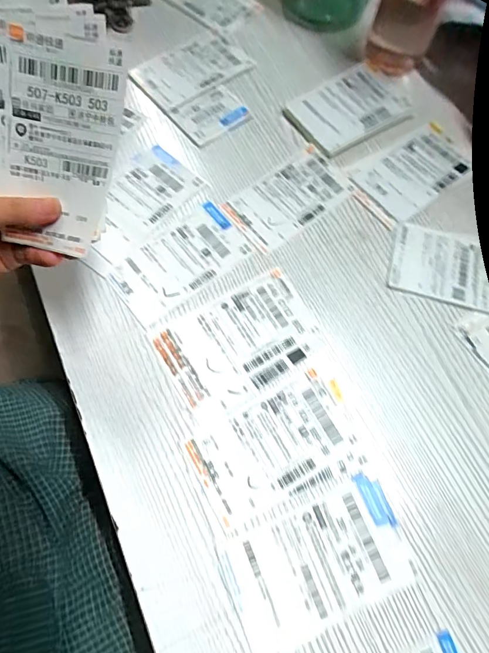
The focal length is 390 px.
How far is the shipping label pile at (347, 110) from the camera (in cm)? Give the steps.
Opposite edges: (300, 133), (400, 82)
Physical size: about 12.9 cm
Apparent size = sqrt((400 - 300)^2 + (133 - 82)^2) = 112 px
Distance = focal length * physical size / apparent size = 390 * 12.9 / 112 = 44.9 cm
